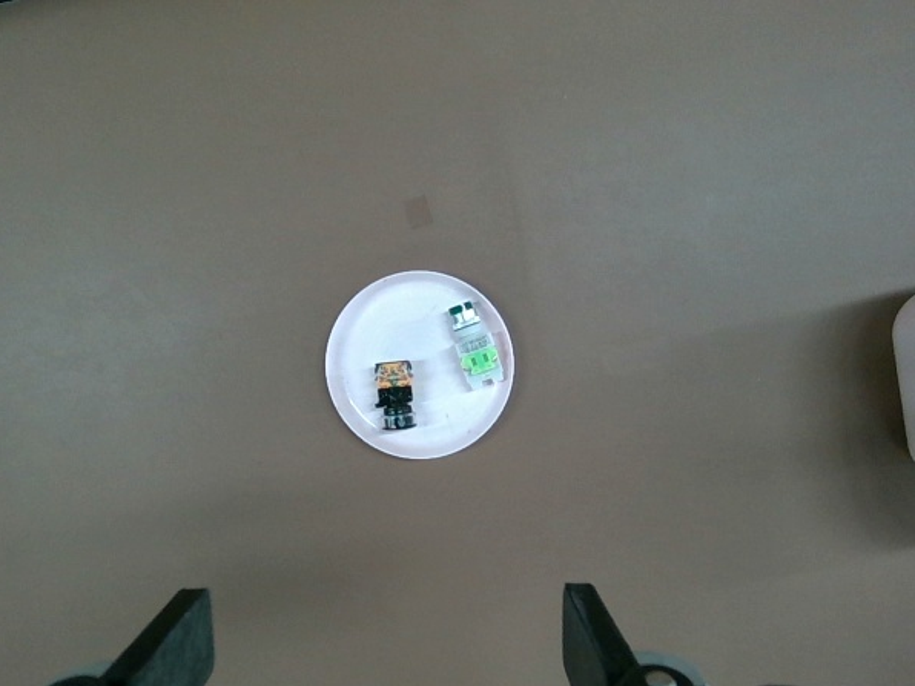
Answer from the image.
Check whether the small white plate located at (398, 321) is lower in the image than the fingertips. no
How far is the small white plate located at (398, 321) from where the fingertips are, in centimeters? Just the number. 44.5
